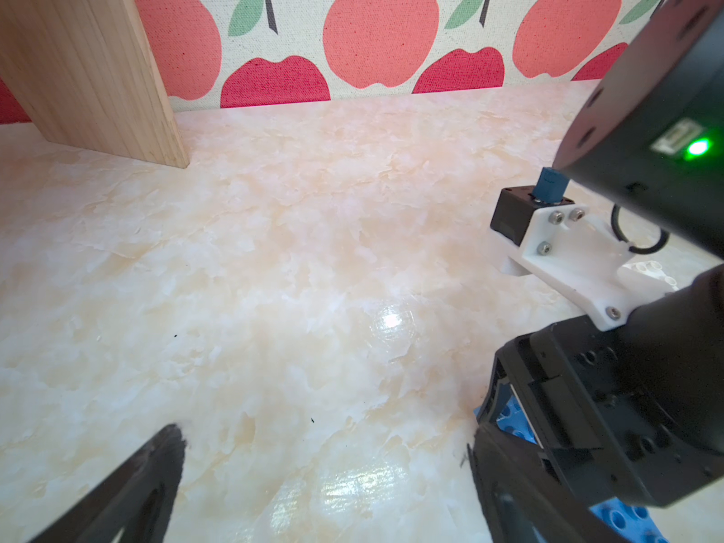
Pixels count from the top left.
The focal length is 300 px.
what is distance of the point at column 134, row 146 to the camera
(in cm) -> 34.7 cm.
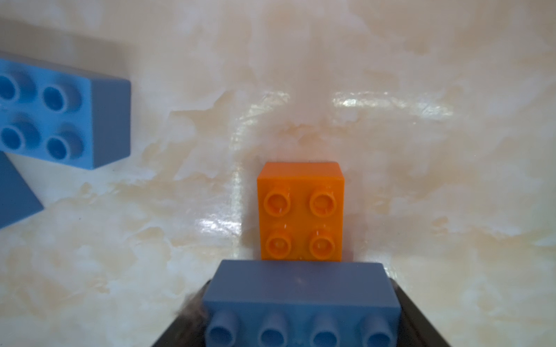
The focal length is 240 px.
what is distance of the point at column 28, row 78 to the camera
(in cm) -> 7.9 cm.
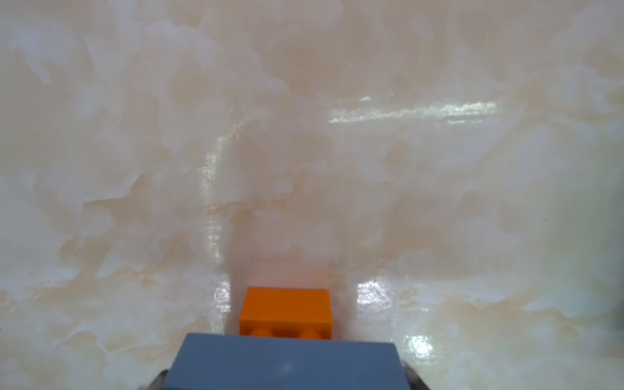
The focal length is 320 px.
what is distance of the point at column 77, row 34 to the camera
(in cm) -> 10.0 cm.
